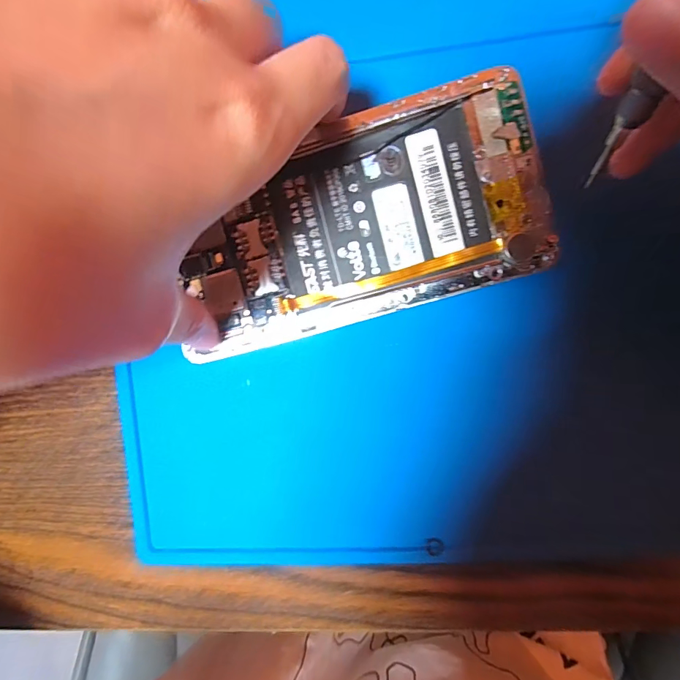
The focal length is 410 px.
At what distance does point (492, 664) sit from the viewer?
272mm

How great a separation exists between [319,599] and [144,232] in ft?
0.527

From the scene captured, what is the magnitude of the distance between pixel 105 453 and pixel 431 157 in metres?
0.174

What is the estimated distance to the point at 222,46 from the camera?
7.9cm

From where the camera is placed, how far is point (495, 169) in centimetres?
14.1

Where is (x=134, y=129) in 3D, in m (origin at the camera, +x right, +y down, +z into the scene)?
(-0.031, -0.032, 0.063)

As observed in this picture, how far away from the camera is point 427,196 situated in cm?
14.5

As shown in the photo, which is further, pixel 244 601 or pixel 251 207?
pixel 244 601

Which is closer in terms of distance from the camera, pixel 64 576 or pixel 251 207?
pixel 251 207

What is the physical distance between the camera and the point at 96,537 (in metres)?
0.178

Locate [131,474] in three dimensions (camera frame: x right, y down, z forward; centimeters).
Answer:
(-8.5, 5.5, 16.9)

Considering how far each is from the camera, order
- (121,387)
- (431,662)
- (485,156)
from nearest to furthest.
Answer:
(485,156), (121,387), (431,662)

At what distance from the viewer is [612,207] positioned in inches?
5.24

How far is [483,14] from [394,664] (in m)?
0.349

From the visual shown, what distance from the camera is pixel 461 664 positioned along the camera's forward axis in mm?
263

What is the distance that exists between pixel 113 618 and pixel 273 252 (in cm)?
17.2

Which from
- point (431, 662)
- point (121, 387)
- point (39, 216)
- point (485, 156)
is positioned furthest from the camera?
point (431, 662)

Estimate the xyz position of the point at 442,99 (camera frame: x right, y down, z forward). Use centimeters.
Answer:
(3.5, -8.2, 14.0)

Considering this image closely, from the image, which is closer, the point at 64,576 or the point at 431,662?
the point at 64,576

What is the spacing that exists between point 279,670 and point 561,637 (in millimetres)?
266

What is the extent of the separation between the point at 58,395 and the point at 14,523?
64mm

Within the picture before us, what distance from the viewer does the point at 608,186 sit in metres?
0.131

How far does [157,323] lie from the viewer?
91 millimetres
